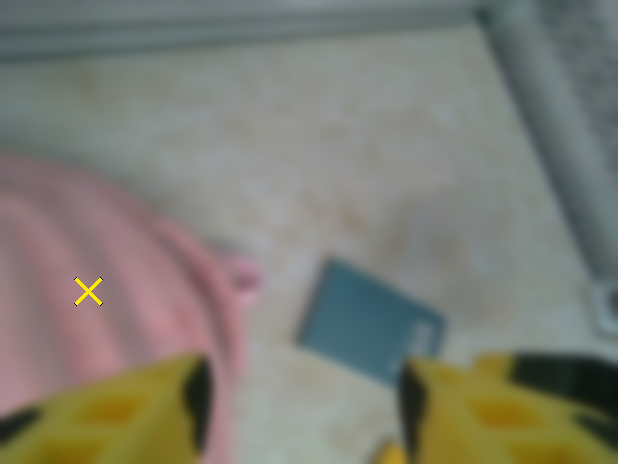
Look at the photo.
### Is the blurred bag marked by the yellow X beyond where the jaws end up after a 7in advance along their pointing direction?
No

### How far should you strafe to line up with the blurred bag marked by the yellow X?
Left: 4.8in

